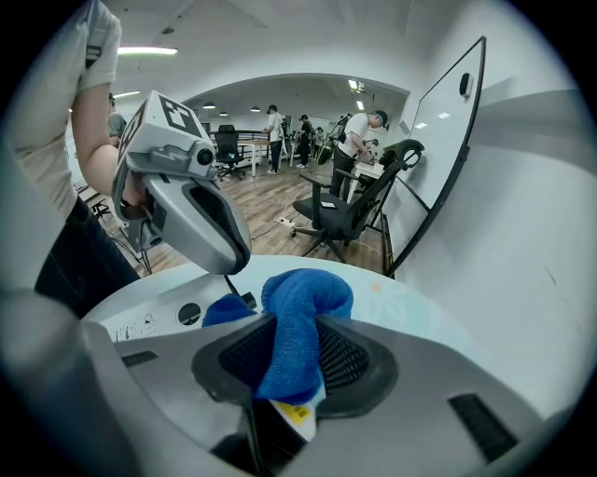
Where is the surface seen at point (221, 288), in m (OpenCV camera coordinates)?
(-0.079, 0.047, 0.131)

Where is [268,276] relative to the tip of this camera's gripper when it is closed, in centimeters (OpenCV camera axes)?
(-4.8, 0.8, 14.3)

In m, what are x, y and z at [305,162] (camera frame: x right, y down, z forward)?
(0.228, -2.581, 4.111)

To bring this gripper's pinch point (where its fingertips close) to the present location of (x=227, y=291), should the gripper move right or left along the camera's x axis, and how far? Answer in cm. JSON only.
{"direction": "left", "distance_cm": 6.5}

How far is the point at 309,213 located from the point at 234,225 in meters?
0.984

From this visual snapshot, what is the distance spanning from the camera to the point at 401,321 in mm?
202

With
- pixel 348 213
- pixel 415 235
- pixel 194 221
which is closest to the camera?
pixel 194 221

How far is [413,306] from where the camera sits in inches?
8.98

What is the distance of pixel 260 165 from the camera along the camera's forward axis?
356.9cm

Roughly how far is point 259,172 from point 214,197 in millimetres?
3484

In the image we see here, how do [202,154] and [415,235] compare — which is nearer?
[202,154]

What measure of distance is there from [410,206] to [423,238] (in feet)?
1.984

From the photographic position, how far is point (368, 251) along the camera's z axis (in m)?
1.516

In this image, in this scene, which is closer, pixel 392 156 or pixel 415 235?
pixel 415 235

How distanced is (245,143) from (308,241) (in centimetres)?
256.6

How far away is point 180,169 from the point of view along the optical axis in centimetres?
9.5

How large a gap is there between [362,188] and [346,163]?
1.229 metres

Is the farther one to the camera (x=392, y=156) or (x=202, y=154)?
(x=392, y=156)

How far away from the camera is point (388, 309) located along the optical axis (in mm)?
221

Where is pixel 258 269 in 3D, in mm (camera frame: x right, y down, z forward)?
(-75, 50, 257)

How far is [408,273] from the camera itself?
0.967 metres

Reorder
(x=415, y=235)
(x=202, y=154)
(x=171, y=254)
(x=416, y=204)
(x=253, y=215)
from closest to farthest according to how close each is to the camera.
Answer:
(x=202, y=154)
(x=415, y=235)
(x=171, y=254)
(x=416, y=204)
(x=253, y=215)

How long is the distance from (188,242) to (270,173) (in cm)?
352.4

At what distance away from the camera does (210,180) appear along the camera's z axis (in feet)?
0.438

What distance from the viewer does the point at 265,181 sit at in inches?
106.08

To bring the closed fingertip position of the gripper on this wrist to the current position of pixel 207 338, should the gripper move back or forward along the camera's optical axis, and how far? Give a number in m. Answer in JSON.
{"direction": "back", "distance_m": 0.050}

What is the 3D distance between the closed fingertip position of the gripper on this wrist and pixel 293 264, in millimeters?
174
